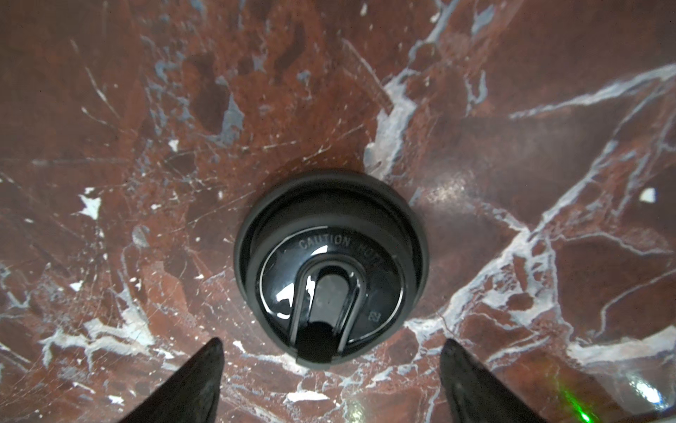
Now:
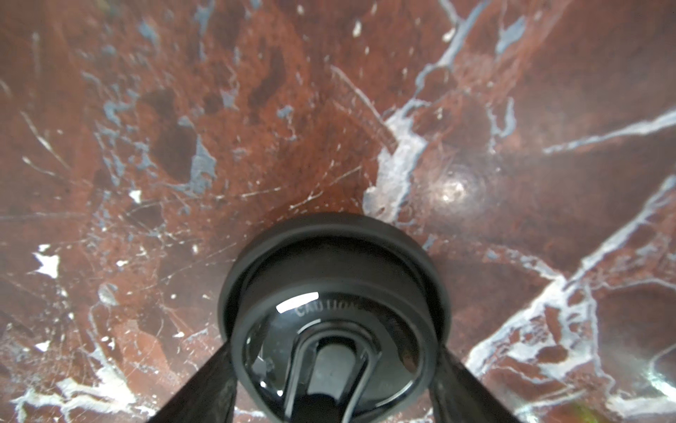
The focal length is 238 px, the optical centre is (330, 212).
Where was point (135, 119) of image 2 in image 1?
[180, 77]
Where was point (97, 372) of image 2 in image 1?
[122, 313]
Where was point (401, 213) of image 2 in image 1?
[395, 167]
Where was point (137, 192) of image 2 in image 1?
[175, 142]
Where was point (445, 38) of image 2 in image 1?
[432, 20]
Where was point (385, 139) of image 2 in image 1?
[383, 102]
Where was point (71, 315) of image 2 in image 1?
[105, 256]
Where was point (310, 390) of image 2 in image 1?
[311, 318]
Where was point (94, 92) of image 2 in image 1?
[149, 53]
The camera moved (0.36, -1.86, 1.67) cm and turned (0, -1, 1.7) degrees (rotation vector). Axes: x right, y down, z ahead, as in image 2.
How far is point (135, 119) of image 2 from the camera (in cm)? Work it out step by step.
In image 1: (180, 77)
Lens distortion: small, but non-square pixels can throw off triangulation
Depth: about 7.1 cm
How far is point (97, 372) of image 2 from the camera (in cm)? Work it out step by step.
In image 1: (122, 313)
Lens distortion: small, but non-square pixels can throw off triangulation
Depth: about 11.8 cm
